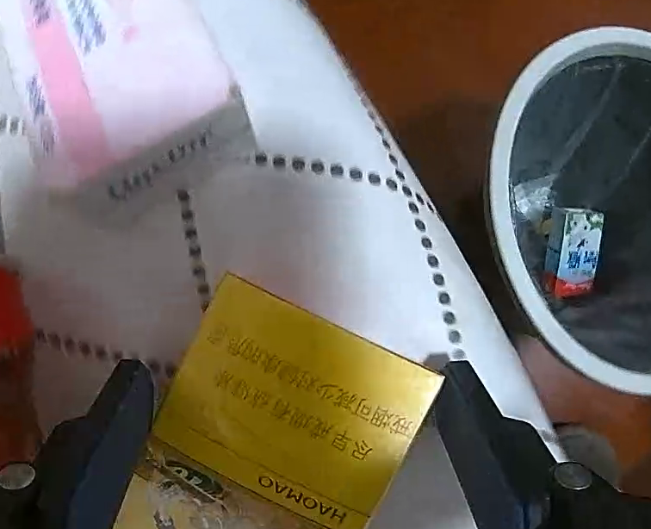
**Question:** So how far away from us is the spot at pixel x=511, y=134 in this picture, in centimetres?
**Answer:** Approximately 29.7 centimetres

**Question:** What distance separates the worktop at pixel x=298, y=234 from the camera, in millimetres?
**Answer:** Approximately 129 millimetres

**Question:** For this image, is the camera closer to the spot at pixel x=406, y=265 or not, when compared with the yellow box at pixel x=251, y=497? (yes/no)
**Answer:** No

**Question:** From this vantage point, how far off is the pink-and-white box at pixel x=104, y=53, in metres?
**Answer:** Approximately 0.098 metres

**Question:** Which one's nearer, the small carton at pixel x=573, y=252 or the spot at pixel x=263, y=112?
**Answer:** The spot at pixel x=263, y=112

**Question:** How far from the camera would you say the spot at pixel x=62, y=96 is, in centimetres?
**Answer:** Approximately 9.7 centimetres

